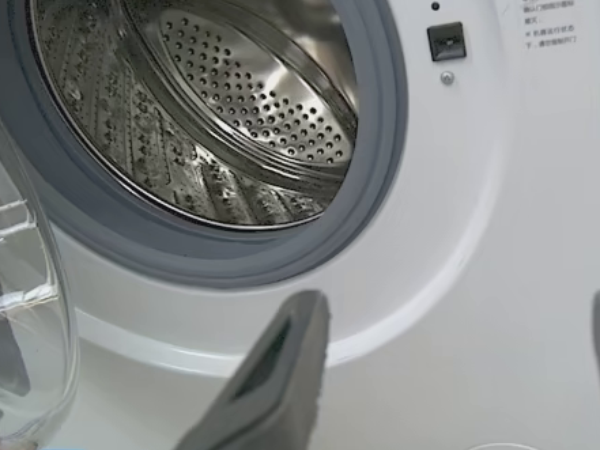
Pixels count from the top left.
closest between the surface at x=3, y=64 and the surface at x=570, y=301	surface at x=570, y=301
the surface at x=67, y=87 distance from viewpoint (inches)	31.2
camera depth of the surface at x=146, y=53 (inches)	36.3
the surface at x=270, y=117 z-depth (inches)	36.0
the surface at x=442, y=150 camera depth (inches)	18.0
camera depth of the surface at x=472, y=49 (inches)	16.4
